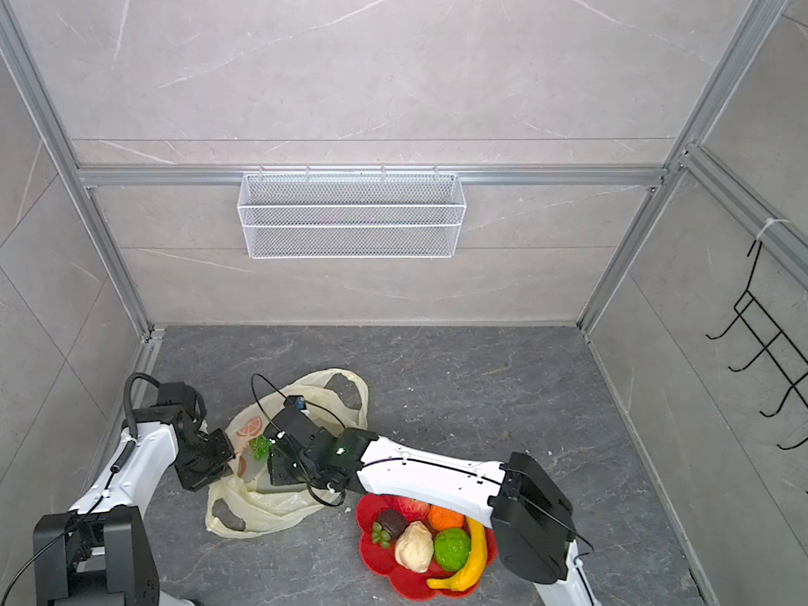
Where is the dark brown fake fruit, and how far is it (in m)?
(394, 521), 0.840 m
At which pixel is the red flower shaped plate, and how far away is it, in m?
(383, 562), 0.835 m
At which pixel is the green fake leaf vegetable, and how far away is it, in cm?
(452, 545), 80.5 cm
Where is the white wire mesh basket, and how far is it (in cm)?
(277, 222), 95.2 cm
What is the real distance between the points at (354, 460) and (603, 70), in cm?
79.8
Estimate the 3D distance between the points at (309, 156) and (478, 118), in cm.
32.7
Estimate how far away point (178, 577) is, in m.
0.837
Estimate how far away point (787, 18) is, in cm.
71.3
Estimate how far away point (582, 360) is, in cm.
116.4
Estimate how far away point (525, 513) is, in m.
0.492
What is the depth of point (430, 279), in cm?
115.3
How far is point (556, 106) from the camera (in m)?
0.848
